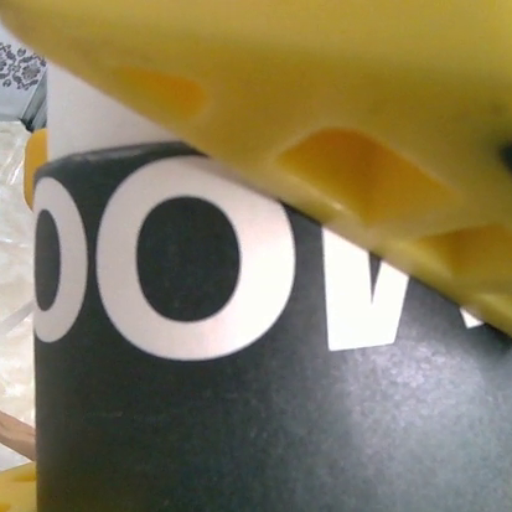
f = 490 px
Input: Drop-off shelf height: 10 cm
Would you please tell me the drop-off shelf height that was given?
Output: The drop-off shelf height given is 10 cm.
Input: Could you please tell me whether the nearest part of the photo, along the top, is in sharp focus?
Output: No, the part along the top is blurry.
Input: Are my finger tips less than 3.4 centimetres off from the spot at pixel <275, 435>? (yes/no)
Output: no
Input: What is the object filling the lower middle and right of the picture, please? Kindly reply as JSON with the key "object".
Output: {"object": "black and white item with large white lettering"}
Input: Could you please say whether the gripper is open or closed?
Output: Hard to tell from this view
